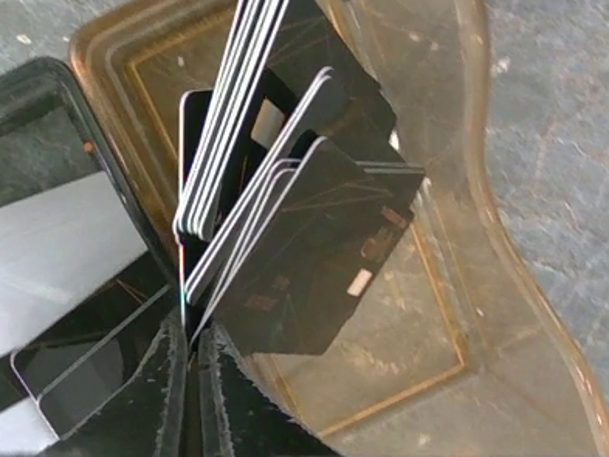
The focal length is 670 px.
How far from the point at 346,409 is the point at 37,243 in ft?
0.393

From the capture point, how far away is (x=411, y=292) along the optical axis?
22.8 cm

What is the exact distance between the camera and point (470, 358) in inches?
9.44

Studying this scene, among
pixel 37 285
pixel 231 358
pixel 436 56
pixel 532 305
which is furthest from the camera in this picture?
pixel 532 305

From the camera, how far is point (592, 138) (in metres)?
0.233

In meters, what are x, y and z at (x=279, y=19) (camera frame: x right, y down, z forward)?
(-0.005, -0.040, 0.131)

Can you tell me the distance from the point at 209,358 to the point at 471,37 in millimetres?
142

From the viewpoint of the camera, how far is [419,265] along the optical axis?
0.743 feet

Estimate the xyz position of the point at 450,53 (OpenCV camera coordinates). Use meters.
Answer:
(0.043, -0.052, 0.213)

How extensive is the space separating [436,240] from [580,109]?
0.199 ft

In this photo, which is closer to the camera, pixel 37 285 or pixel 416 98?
pixel 37 285

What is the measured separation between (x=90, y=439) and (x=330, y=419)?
0.527 feet

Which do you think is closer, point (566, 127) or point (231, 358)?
point (231, 358)

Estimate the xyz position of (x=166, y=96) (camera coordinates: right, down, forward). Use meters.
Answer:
(-0.040, -0.038, 0.191)

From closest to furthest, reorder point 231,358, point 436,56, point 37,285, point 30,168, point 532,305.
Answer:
1. point 231,358
2. point 37,285
3. point 30,168
4. point 436,56
5. point 532,305

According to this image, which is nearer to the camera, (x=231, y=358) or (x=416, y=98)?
(x=231, y=358)

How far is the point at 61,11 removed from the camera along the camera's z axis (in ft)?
0.593

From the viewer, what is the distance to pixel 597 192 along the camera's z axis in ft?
0.782

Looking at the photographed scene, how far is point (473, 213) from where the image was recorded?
22.6cm

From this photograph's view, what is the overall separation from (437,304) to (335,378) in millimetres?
42

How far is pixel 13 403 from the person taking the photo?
157 millimetres

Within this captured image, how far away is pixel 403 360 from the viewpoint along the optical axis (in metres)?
0.233

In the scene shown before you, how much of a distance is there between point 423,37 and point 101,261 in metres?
0.116
